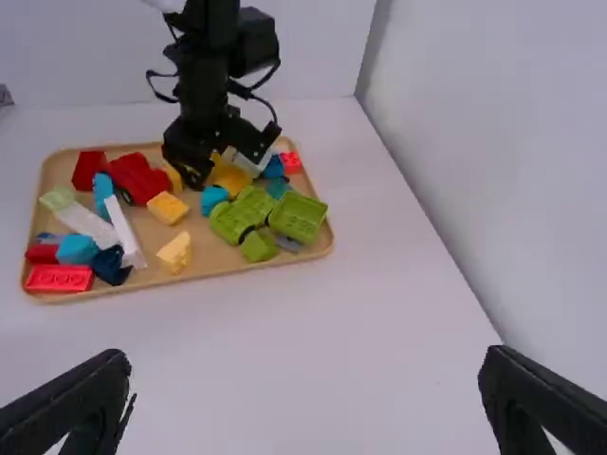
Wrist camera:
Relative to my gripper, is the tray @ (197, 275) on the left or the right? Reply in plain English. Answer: In this image, the tray @ (197, 275) sits on the gripper's left.
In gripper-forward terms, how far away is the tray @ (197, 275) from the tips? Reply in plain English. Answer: The gripper's remaining advance to be level with the tray @ (197, 275) is 31.4 cm.
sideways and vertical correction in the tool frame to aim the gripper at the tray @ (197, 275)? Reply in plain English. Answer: Aligning the claw with the tray @ (197, 275) in the tool frame takes 13.3 cm to the left and 17.3 cm down.
